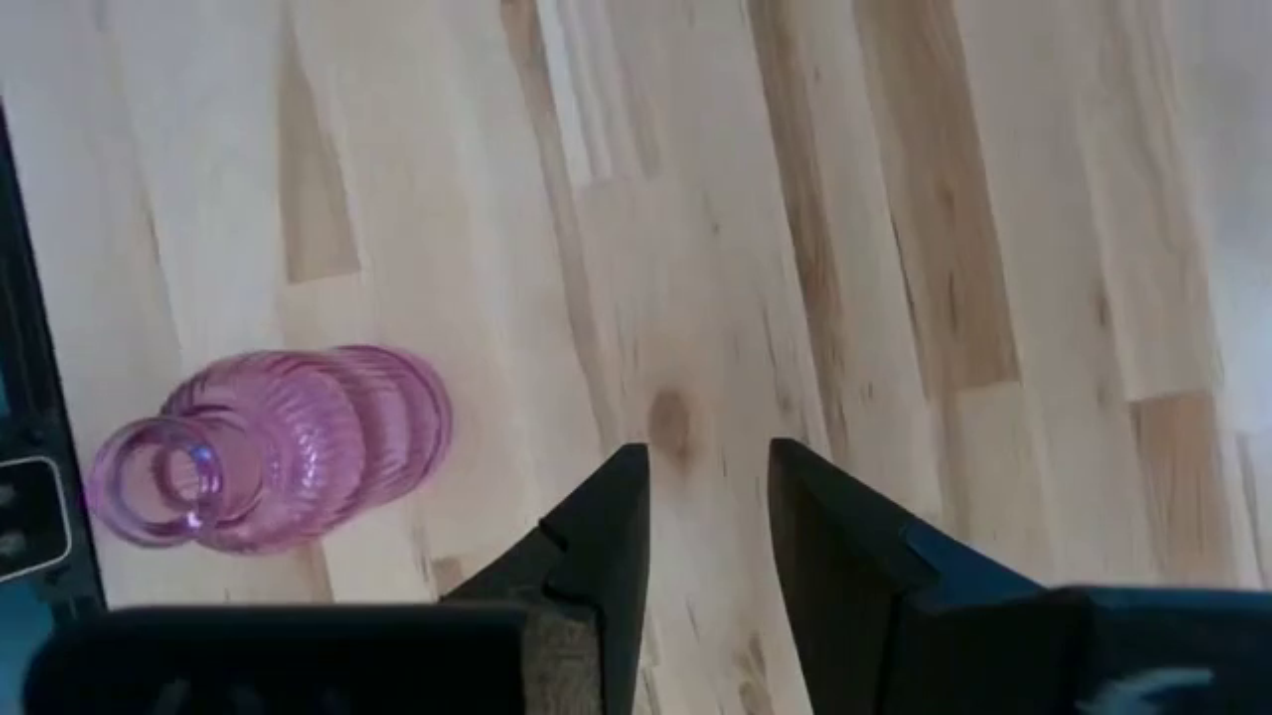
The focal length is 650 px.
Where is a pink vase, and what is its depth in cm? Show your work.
Pixel: (293, 437)
Edge pixels: (262, 352), (275, 550)
Span in the image = √((275 - 262)² + (550 - 352)²) = 198 px
True span ≈ 5.7 cm
Depth = focal length · true span / span in the image = 650 · 5.7 / 198 = 18.7 cm
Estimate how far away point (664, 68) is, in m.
0.275
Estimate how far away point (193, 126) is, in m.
0.273
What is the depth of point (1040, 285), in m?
0.278
